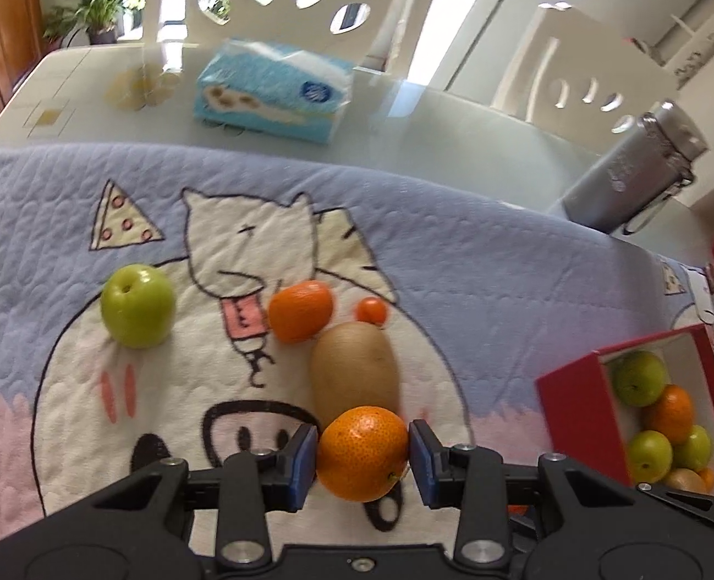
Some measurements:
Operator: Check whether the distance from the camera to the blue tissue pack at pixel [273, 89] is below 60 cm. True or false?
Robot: true
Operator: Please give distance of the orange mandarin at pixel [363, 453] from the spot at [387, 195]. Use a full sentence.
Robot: From the orange mandarin at pixel [363, 453] to the spot at [387, 195] it is 22.6 cm.
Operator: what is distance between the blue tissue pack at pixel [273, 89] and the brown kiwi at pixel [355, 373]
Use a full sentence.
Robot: The distance from the blue tissue pack at pixel [273, 89] to the brown kiwi at pixel [355, 373] is 25.1 cm.
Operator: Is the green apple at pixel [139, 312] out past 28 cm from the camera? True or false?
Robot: false
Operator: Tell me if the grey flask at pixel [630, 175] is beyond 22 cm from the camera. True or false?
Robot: true
